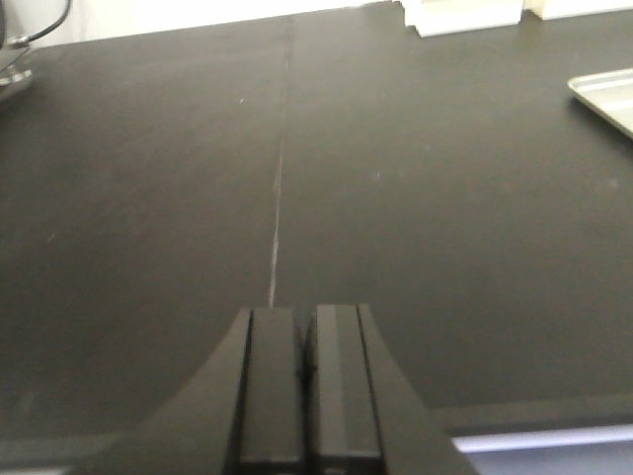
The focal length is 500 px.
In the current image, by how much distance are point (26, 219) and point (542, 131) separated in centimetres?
44.0

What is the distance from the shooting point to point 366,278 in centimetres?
31.6

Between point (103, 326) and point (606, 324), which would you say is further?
point (103, 326)

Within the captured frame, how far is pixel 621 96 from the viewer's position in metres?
0.449

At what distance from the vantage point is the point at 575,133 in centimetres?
41.8

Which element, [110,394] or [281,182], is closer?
[110,394]

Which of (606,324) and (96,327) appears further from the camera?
(96,327)

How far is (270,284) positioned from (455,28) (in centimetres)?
48.9

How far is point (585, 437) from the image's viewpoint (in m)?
0.233

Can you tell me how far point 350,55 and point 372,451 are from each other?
615mm

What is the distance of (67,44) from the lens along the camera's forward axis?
82.6 cm

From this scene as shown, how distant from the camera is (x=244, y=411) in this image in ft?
0.274

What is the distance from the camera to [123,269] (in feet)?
1.138

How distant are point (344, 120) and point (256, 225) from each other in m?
0.176

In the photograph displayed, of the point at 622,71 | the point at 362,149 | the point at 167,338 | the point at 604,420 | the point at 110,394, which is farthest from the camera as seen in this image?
the point at 622,71

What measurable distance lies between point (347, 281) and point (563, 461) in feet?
0.470

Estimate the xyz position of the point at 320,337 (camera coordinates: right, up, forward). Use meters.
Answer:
(0.001, -0.020, 0.101)

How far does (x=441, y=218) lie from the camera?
354mm

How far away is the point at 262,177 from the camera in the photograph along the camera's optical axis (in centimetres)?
42.2

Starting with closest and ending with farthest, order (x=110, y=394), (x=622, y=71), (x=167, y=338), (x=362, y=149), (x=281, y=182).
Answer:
1. (x=110, y=394)
2. (x=167, y=338)
3. (x=281, y=182)
4. (x=362, y=149)
5. (x=622, y=71)

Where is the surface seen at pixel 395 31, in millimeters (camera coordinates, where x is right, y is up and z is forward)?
(108, 283, 678)

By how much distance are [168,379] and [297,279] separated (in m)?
0.097

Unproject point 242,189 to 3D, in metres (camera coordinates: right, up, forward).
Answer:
(-0.061, 0.039, 0.411)
